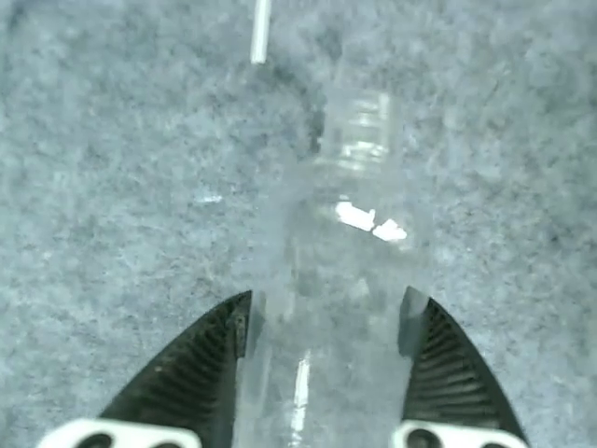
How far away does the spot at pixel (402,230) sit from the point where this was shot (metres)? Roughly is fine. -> 0.12 metres.
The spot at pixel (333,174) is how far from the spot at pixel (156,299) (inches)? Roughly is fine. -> 3 inches.
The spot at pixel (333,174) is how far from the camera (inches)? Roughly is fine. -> 5 inches.
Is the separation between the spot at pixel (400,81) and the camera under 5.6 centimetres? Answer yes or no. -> No.
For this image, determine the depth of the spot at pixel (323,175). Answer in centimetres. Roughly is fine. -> 12 centimetres.
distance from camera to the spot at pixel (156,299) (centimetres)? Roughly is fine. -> 13 centimetres.
